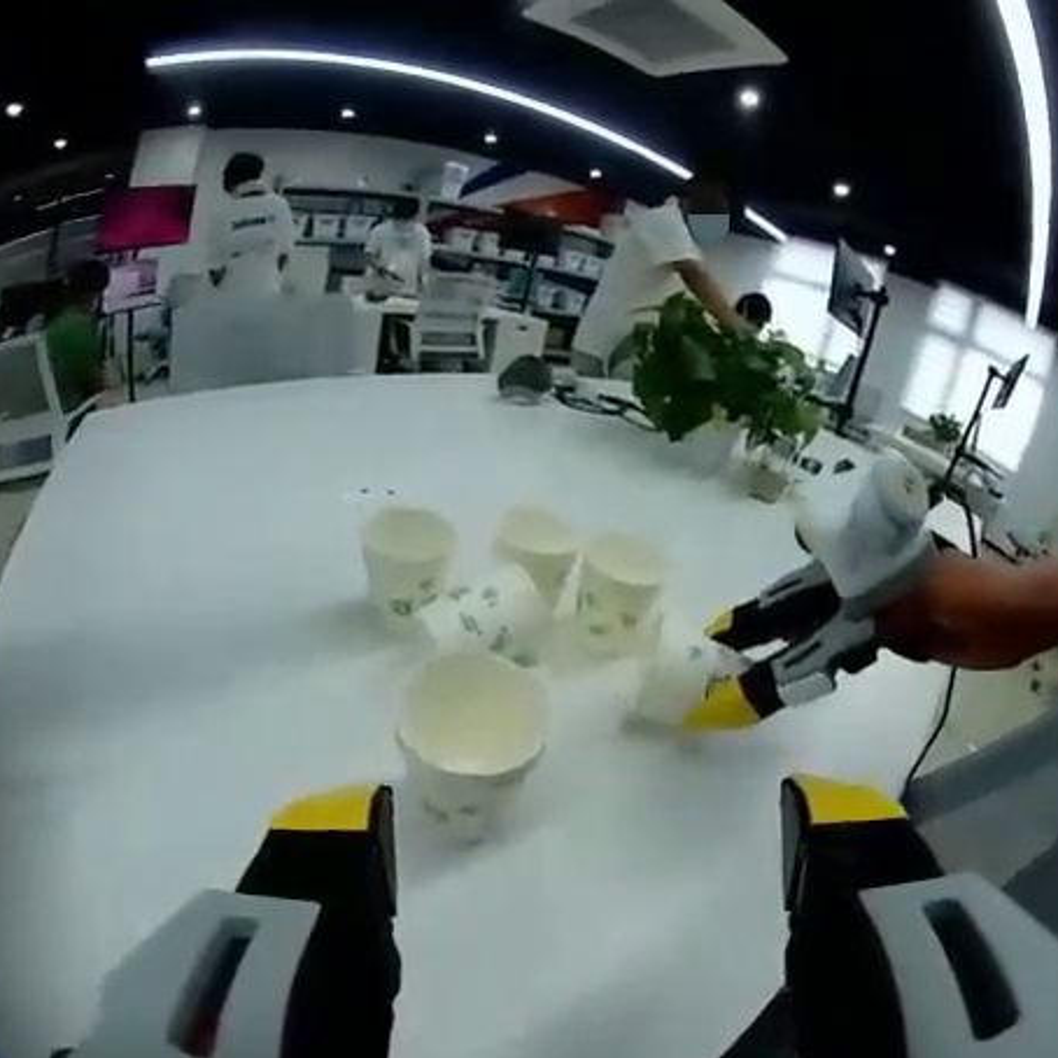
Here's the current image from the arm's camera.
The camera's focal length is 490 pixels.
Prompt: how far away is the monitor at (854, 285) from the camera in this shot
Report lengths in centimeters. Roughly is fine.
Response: 177

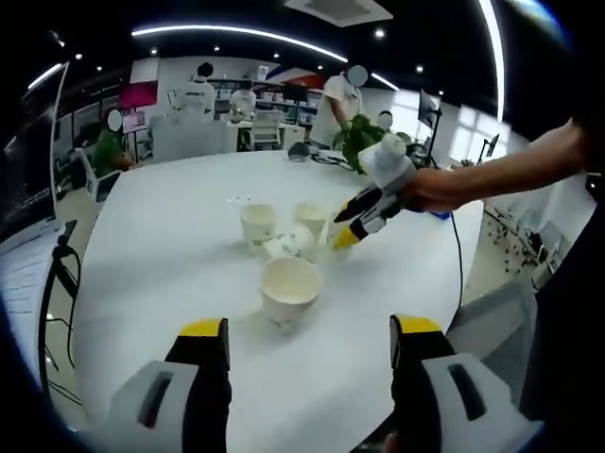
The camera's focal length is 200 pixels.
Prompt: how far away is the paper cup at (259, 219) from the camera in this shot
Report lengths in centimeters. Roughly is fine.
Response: 37

